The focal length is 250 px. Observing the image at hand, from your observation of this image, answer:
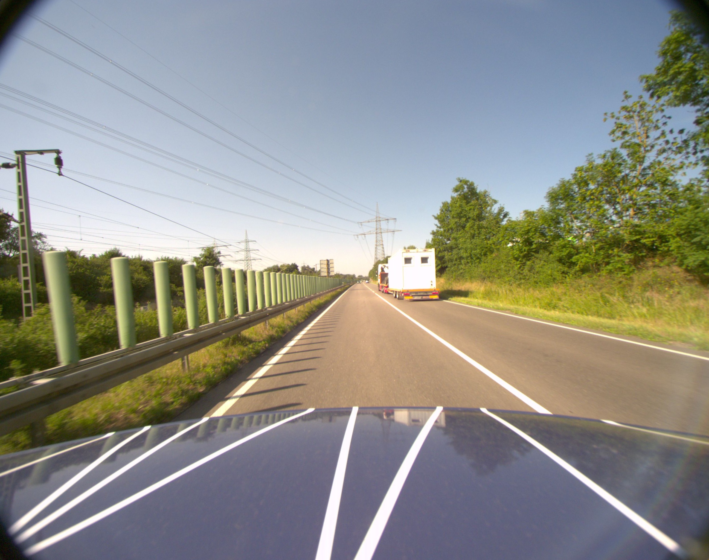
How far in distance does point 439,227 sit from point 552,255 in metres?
16.2

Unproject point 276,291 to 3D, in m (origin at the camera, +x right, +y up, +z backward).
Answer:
(-2.99, -0.31, -9.36)

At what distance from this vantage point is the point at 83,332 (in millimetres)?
5388

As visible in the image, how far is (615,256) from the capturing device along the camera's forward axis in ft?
34.0

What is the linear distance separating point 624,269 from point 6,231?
52229 millimetres

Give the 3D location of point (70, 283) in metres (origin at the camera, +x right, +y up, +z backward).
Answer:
(-32.07, -0.12, -28.03)

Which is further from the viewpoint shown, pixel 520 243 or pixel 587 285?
pixel 520 243

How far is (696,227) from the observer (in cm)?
773

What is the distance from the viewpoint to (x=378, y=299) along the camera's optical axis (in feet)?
66.0

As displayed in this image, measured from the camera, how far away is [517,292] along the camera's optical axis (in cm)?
1499

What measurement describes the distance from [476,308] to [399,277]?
240 inches

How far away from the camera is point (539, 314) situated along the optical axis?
1025 centimetres

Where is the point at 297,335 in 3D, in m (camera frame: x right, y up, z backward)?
(-1.88, -1.67, -7.97)

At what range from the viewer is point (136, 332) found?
6086 mm

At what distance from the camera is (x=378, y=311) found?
1322 cm

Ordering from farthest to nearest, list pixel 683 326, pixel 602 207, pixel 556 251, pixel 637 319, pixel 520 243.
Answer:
1. pixel 520 243
2. pixel 556 251
3. pixel 602 207
4. pixel 637 319
5. pixel 683 326

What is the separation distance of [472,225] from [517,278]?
929cm

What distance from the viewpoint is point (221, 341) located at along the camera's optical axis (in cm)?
511

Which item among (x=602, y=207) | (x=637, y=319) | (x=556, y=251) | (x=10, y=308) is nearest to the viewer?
(x=637, y=319)

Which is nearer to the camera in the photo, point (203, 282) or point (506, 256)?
point (203, 282)

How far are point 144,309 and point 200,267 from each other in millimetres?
56271

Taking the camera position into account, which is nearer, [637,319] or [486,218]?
[637,319]

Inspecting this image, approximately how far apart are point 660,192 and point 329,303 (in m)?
17.9
